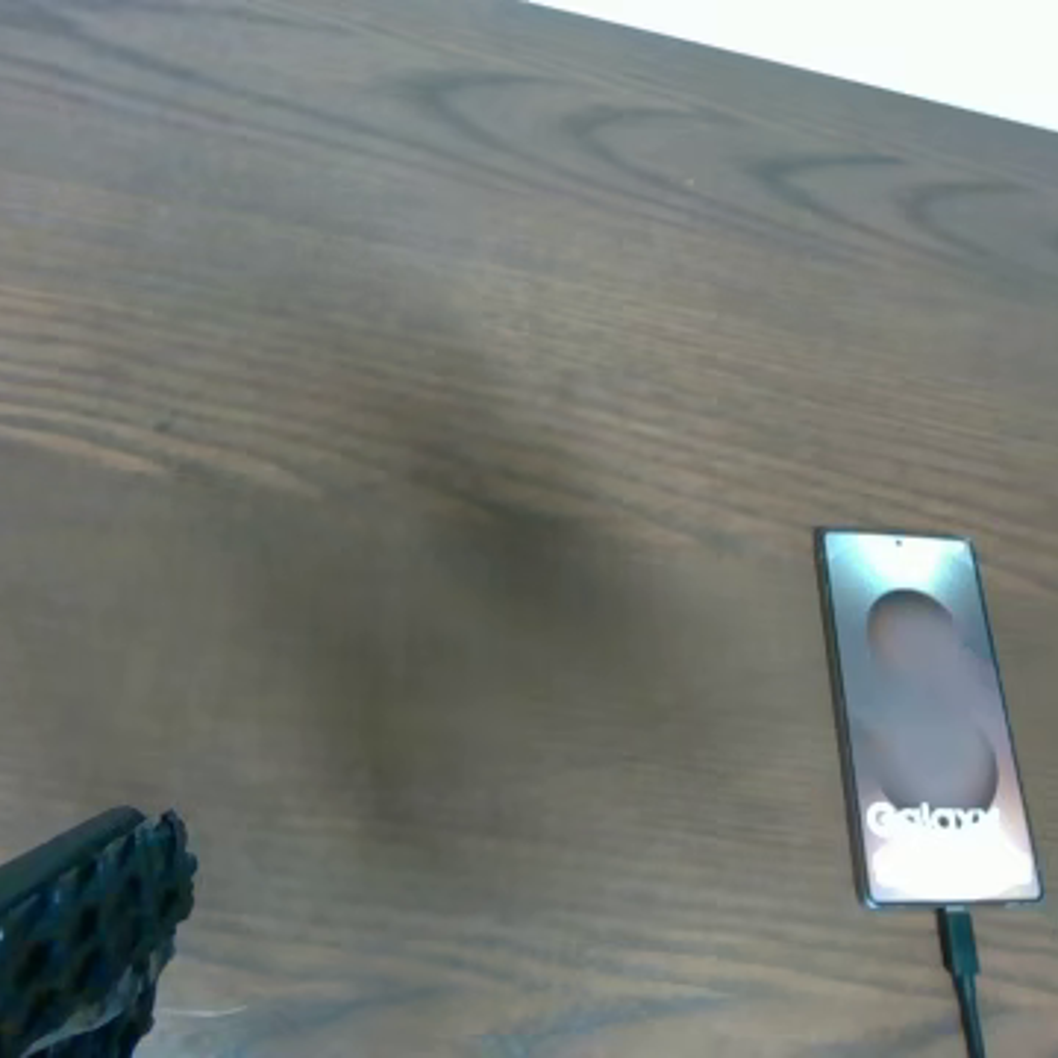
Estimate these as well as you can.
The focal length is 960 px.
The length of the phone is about 15.8 centimetres.
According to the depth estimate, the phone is 40.1 centimetres from the camera.
